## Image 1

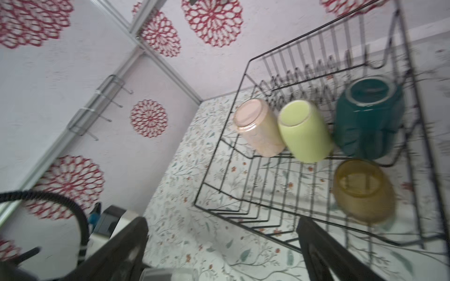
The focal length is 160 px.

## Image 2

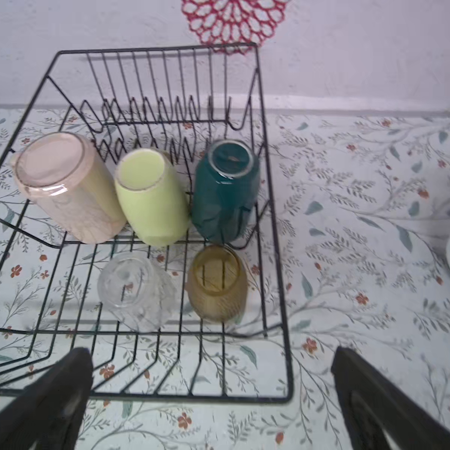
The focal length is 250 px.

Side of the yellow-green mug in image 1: right.
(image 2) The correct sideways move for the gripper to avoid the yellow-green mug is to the right.
